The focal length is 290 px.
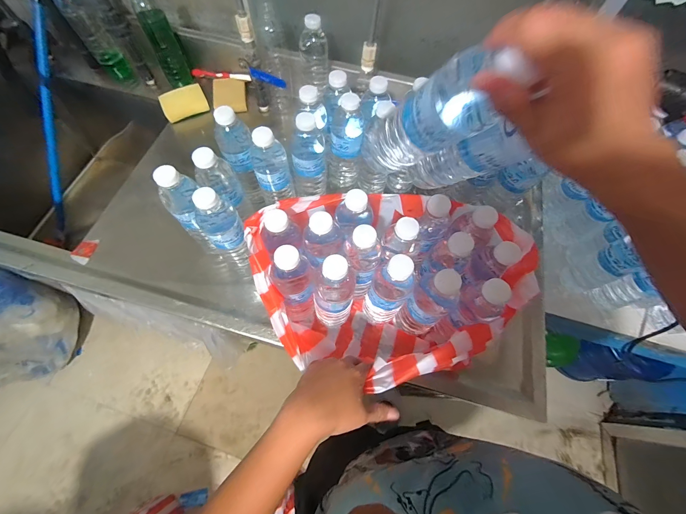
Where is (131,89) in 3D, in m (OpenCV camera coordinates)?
(-0.576, -0.457, 0.803)

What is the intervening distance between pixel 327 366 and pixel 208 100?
27.32 inches

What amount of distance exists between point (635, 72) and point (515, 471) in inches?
12.25

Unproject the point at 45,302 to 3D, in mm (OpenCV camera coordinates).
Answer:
(-1065, 162, 1055)

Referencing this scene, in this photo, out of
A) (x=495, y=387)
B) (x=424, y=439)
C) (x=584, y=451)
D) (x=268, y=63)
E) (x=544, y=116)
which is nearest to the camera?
(x=544, y=116)

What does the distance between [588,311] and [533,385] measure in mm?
238

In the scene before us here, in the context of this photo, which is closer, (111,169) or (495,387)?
(495,387)

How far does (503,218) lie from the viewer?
1.313ft

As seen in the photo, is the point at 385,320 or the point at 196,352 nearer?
the point at 385,320

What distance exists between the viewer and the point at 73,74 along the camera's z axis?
856 millimetres

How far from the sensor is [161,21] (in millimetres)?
638

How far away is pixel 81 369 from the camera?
123.1 centimetres

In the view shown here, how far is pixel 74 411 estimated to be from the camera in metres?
1.174

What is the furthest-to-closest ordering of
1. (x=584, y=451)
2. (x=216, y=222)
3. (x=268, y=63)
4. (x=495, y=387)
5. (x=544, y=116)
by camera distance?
(x=584, y=451), (x=268, y=63), (x=495, y=387), (x=216, y=222), (x=544, y=116)

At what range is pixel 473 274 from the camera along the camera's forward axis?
0.429m

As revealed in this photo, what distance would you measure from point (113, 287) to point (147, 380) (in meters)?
0.931

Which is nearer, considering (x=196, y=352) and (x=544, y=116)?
(x=544, y=116)

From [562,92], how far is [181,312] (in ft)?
1.891

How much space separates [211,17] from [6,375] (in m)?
1.478

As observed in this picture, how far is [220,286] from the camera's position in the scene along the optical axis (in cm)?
56.5

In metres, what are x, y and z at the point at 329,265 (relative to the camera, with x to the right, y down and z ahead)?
(-0.017, 0.010, 0.368)

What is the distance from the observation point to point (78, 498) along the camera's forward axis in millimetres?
1083

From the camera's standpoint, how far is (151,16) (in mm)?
624
